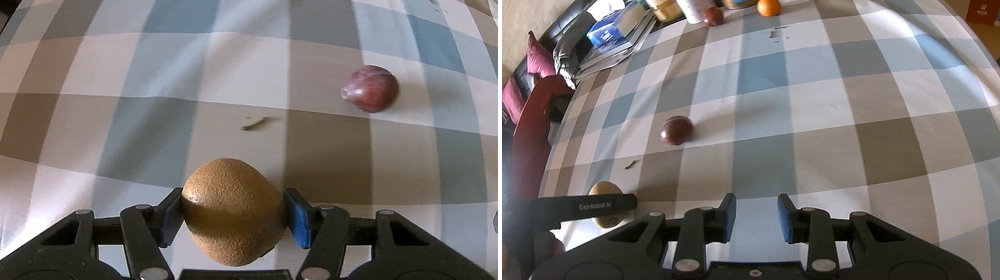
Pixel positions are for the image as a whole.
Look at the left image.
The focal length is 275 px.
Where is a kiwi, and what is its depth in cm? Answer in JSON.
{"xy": [231, 215], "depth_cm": 11.9}
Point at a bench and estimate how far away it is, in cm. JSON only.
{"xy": [196, 37], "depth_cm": 21.9}
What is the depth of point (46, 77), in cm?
21.2
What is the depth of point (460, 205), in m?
0.160
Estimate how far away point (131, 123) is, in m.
0.192
